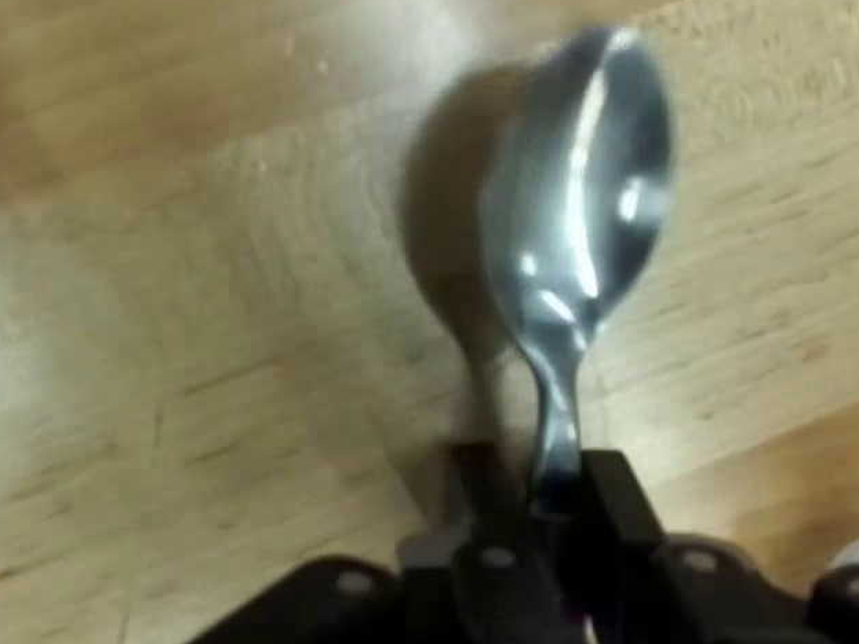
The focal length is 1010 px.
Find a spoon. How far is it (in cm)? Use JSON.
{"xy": [572, 202], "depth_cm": 14.9}
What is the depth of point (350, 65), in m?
0.151
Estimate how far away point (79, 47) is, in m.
0.142
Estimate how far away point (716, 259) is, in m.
0.172
